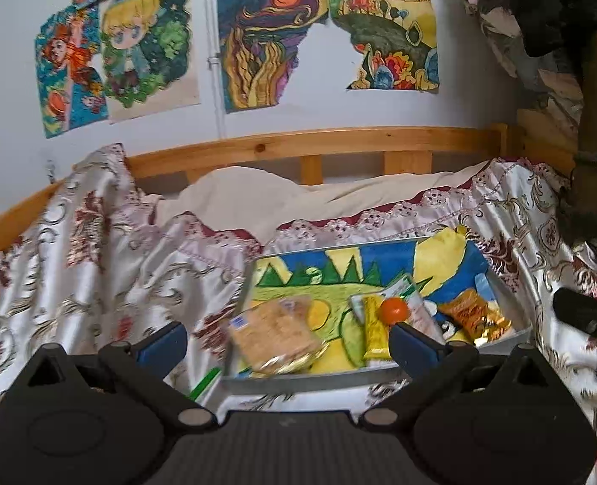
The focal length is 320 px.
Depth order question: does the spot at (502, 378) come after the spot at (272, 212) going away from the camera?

no

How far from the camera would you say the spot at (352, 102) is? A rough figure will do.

roughly 69 centimetres

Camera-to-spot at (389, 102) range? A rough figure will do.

roughly 69 centimetres

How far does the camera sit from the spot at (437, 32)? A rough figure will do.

roughly 60 centimetres

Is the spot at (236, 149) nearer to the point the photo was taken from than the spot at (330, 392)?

no

